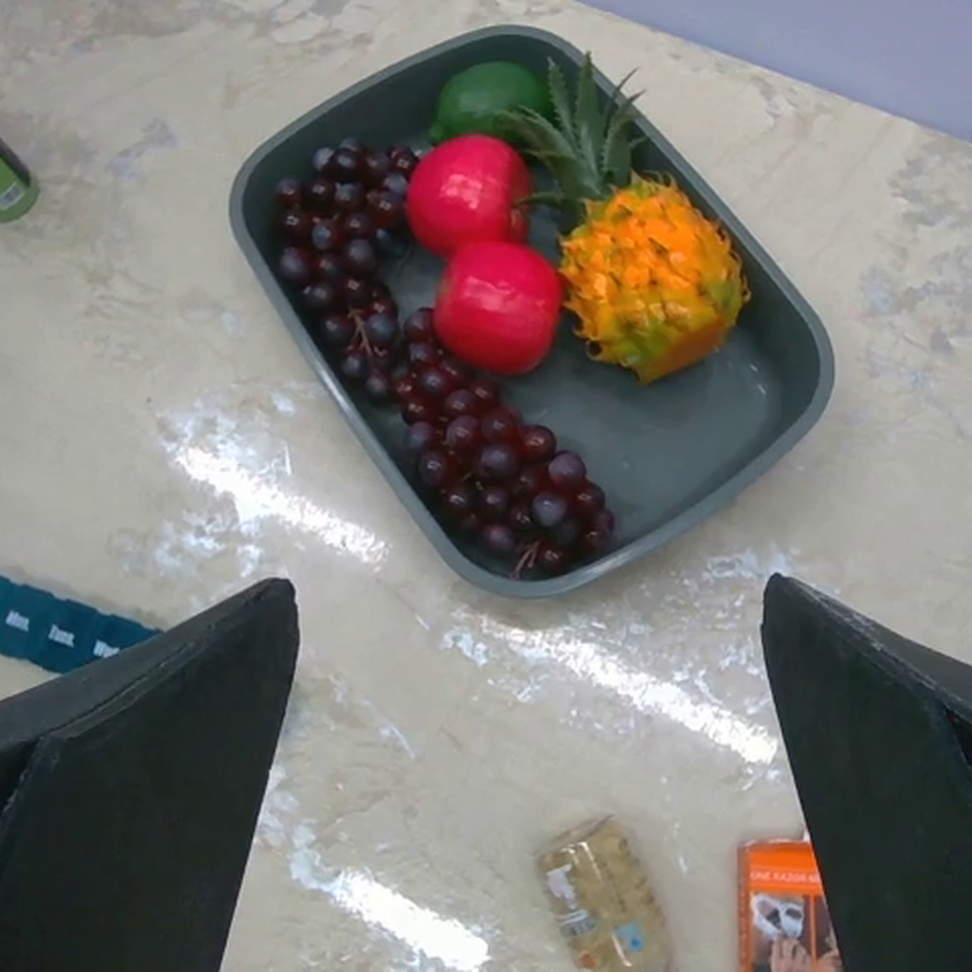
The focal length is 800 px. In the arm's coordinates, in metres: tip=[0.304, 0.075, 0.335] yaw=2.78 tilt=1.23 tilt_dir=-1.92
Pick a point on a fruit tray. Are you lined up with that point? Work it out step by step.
Fruit tray: pixel (671, 446)
Spot straight below the gripper: (549, 725)
Offset right in the image ~ 0.075 m
Offset up in the image ~ 0.165 m
Image right, in the arm's axes = (cos(yaw), sin(yaw)) = (cos(2.78), sin(2.78)) = (-0.935, 0.354)
Image up, in the arm's axes = (-sin(yaw), cos(yaw)) = (-0.354, -0.935)
Move = offset right * image right + offset up * image up = 0.075 * (-0.935, 0.354) + 0.165 * (-0.354, -0.935) = (-0.129, -0.128) m
Goal = tip + move = (0.304, 0.075) + (-0.129, -0.128) = (0.175, -0.053) m
Length of the move = sqrt((-0.129)**2 + (-0.128)**2) = 0.182 m
Lined up (within 0.02 m)? 0.182 >= 0.02, so no
